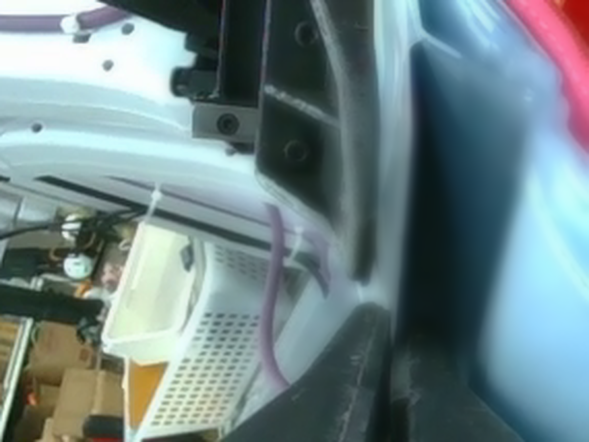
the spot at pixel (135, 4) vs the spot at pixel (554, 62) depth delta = 200 mm.
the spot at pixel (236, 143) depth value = 249 mm.
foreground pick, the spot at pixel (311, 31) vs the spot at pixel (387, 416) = The spot at pixel (387, 416).
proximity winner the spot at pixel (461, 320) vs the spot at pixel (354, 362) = The spot at pixel (354, 362).
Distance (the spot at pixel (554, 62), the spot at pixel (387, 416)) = 49 mm.
